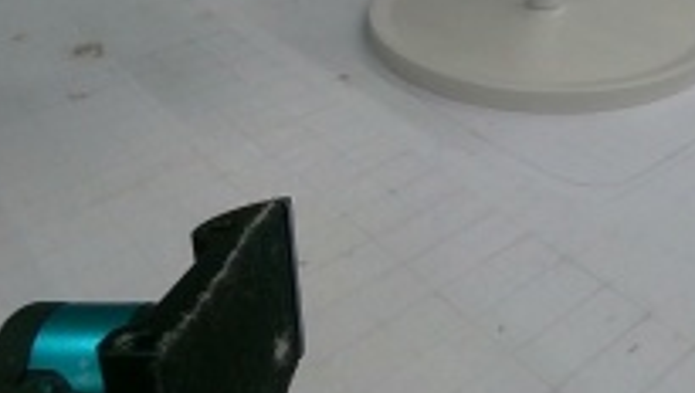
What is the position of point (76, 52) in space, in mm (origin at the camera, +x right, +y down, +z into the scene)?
(-151, -82, 453)

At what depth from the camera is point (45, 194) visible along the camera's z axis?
0.340m

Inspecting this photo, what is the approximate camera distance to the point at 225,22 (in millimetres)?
471

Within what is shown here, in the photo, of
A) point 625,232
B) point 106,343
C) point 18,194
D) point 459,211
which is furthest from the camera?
point 18,194

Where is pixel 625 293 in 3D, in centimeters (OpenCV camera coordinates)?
(9.9, 3.4, 24.9)

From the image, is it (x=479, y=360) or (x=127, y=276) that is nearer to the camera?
(x=479, y=360)

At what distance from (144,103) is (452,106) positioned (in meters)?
0.156

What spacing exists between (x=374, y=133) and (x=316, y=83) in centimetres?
6.2

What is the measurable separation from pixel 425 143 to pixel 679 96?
13.2 centimetres

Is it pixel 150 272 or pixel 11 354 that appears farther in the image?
pixel 150 272

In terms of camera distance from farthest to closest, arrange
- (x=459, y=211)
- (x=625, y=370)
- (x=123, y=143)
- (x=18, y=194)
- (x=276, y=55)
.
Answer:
(x=276, y=55), (x=123, y=143), (x=18, y=194), (x=459, y=211), (x=625, y=370)

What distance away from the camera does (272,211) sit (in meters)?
0.100

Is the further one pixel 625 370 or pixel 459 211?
pixel 459 211

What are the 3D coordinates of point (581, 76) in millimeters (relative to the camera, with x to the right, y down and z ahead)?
(116, -60, 354)

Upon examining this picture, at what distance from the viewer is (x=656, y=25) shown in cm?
38.8

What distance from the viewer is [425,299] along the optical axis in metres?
0.259

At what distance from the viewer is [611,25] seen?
15.41 inches

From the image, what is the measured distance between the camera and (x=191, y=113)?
1.257ft

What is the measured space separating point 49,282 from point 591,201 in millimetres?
210

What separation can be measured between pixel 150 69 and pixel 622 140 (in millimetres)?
257

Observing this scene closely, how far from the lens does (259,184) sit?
328 mm

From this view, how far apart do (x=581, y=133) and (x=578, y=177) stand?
0.035 meters

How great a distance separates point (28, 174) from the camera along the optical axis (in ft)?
1.165
